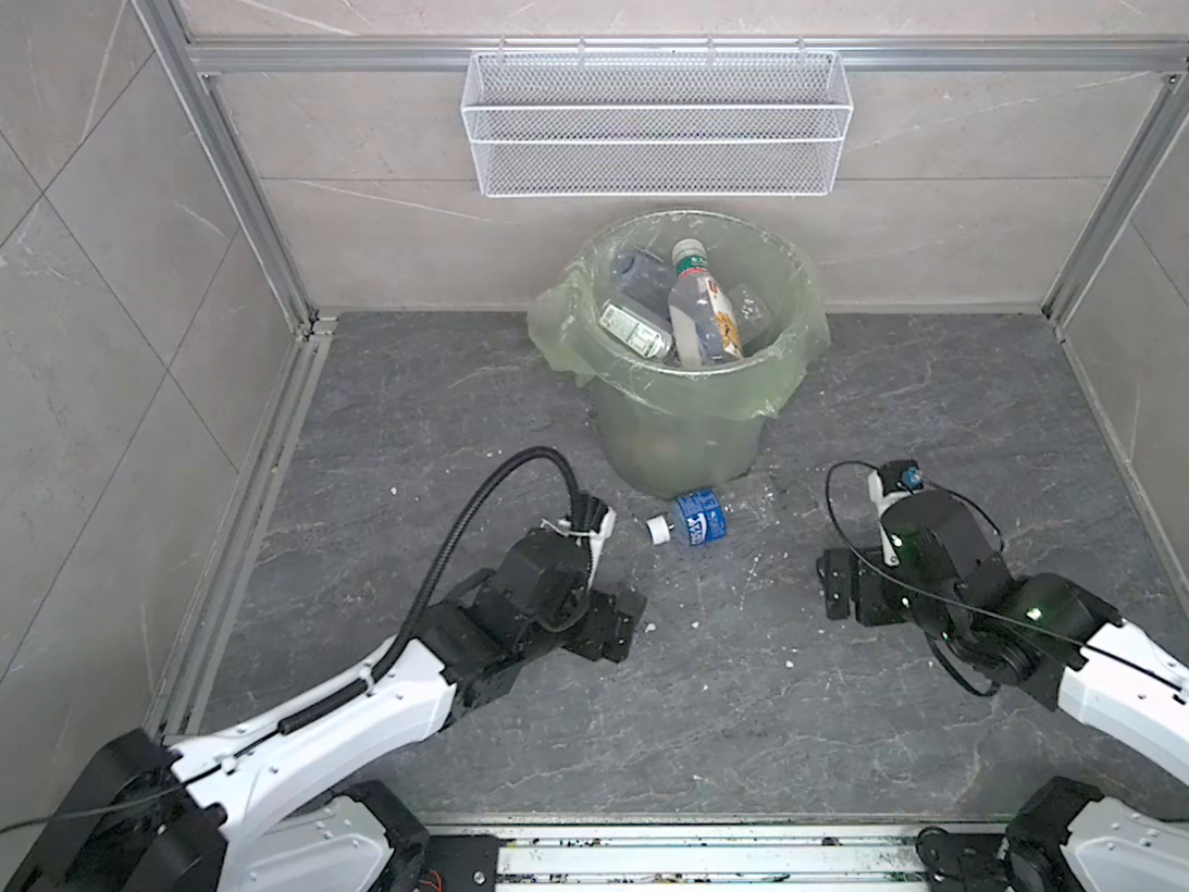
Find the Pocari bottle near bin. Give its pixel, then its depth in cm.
(702, 518), 93.8 cm
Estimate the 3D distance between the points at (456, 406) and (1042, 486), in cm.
80.0
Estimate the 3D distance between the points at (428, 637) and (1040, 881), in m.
0.54
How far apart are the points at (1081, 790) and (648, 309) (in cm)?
62.8
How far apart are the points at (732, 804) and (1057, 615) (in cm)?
40.9
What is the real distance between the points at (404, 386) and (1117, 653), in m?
0.92
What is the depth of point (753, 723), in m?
0.85
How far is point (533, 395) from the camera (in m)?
1.13
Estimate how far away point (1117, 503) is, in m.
1.02
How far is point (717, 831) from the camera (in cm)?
78.6
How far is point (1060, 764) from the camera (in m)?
0.82
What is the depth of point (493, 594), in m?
0.65
